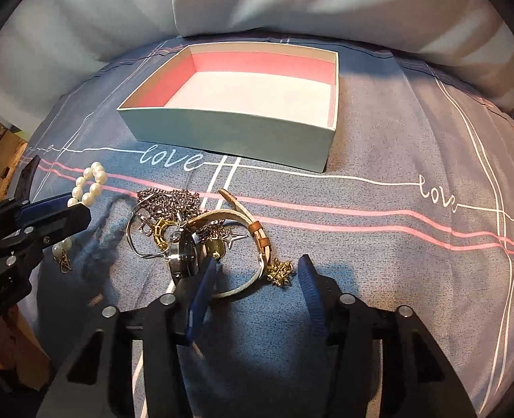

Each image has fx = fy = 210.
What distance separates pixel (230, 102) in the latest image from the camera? About 8.2in.
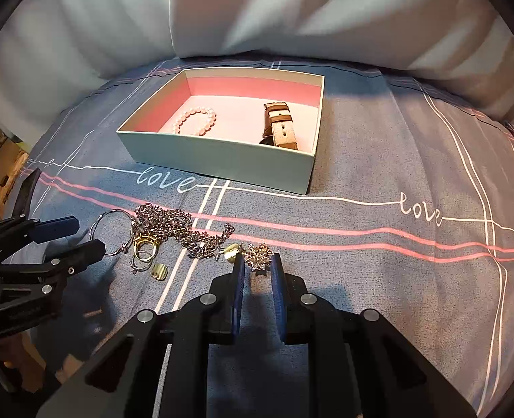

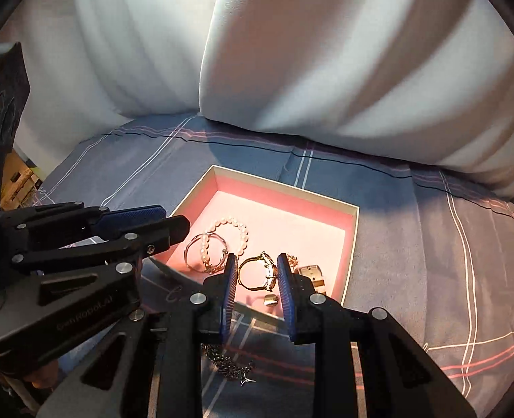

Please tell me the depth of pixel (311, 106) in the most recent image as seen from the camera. About 9.6in.
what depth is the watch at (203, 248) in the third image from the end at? About 5.2in.
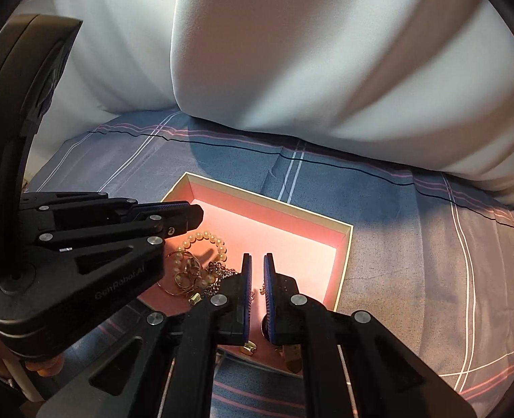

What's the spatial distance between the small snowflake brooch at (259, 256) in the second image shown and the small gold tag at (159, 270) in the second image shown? About 3.2in.
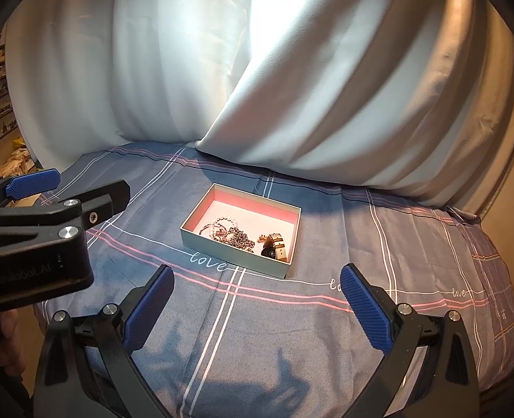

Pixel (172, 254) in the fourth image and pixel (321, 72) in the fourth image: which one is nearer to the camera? Pixel (321, 72) in the fourth image.
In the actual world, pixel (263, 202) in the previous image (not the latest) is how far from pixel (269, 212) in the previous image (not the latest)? About 0.6in.
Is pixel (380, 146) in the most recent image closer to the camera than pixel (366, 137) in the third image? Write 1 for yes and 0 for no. 0
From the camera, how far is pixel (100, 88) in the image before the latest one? About 13.7in.
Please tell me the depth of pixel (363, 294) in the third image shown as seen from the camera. About 7.8in.
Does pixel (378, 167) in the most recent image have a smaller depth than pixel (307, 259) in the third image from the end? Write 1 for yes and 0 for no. 0
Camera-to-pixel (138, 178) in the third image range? About 13.7in.
